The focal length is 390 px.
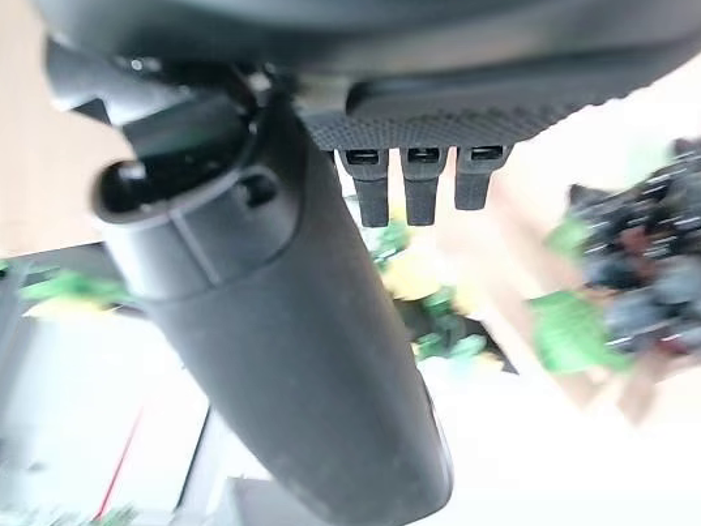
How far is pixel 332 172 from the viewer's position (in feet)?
0.218

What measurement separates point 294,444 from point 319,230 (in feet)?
0.125

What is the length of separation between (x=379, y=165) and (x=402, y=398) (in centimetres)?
7.4

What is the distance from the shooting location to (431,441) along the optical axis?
8.7 centimetres

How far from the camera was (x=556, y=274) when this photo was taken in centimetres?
31.9

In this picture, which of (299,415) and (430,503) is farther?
(430,503)

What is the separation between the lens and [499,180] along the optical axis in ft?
1.124

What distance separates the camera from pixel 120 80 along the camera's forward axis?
50 mm

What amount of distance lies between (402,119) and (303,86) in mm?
19

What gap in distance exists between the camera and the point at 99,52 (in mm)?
49

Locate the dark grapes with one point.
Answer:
(688, 263)

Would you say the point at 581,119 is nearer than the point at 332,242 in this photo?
No

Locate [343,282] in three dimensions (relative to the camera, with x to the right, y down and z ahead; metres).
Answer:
(-0.001, 0.003, 0.066)

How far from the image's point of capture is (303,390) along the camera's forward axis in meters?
0.065

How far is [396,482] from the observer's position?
7.9cm

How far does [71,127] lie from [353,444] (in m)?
0.277

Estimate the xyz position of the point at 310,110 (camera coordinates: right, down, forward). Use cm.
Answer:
(-0.7, -2.5, 6.4)

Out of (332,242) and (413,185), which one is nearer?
(332,242)
